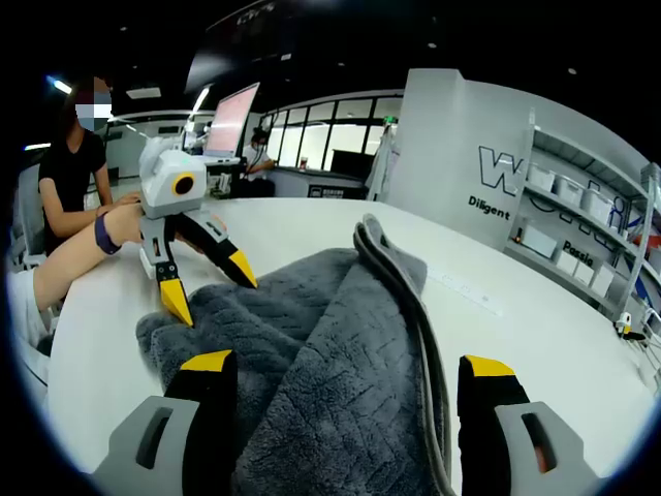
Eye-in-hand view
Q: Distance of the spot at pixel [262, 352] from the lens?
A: About 13.9 centimeters.
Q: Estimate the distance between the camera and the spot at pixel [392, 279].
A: About 20.8 centimeters.
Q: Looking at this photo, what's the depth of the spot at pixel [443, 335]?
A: About 22.8 centimeters.
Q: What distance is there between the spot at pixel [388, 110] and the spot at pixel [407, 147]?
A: About 136.9 centimeters.
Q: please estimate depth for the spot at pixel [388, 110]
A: About 306.2 centimeters.
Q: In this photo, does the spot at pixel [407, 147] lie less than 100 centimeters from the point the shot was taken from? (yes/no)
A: No.
